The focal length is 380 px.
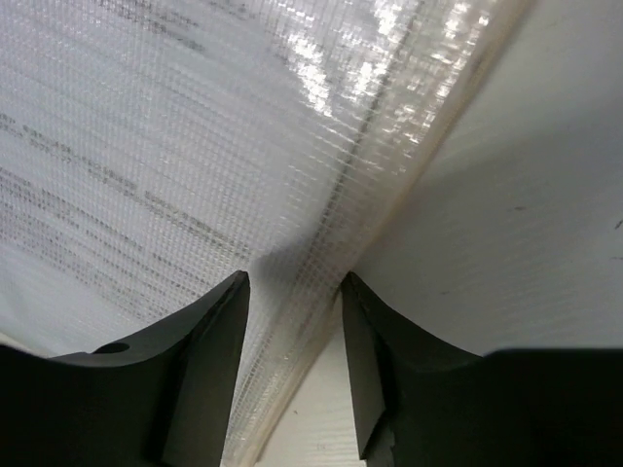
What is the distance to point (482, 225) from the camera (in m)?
0.12

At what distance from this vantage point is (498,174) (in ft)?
0.37

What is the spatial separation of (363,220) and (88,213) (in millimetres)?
132

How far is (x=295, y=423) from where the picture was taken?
7.99 inches

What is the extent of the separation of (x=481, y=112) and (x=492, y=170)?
18 millimetres

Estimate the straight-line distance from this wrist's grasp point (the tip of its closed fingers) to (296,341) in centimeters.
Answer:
3.8

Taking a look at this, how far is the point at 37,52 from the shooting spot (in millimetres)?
146

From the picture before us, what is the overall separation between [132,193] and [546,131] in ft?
0.51

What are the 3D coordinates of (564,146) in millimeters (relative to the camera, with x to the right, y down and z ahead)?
(70, -26, 105)

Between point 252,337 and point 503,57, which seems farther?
point 252,337

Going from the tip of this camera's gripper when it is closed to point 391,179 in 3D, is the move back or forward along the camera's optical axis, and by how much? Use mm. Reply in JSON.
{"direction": "back", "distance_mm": 25}

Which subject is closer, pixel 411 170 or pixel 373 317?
pixel 373 317

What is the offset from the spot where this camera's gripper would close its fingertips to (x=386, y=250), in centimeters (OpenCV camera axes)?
(3.3, -1.2, -1.2)

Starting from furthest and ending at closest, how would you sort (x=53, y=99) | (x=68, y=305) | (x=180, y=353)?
(x=68, y=305)
(x=53, y=99)
(x=180, y=353)

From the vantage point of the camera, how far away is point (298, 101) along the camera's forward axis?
0.402ft

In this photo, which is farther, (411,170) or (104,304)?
(104,304)

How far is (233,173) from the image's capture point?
0.14 meters

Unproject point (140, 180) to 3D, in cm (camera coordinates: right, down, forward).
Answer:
(-7.2, -2.5, 15.9)

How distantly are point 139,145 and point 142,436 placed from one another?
11.9cm

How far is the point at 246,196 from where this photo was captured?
5.72 inches

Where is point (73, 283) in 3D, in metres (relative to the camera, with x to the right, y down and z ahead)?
(-0.132, 0.025, 0.209)

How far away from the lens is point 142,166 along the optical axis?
155 millimetres

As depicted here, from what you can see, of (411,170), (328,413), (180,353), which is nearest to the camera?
(180,353)

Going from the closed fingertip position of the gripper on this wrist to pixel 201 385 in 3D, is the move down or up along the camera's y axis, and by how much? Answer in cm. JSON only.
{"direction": "down", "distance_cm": 1.8}

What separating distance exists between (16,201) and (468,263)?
0.710 ft

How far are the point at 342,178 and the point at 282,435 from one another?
156mm

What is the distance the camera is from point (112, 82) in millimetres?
142
